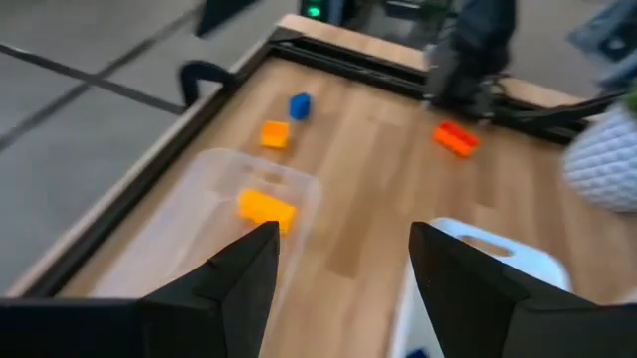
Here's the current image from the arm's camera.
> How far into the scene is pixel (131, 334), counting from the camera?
Around 1.4 inches.
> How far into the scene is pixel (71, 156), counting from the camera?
Around 57.5 inches.
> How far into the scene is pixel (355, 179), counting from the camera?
Around 18.1 inches.
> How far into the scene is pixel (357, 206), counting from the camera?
Around 17.0 inches.
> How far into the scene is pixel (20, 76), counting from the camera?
Around 68.7 inches.
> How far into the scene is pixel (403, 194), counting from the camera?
Around 17.9 inches.
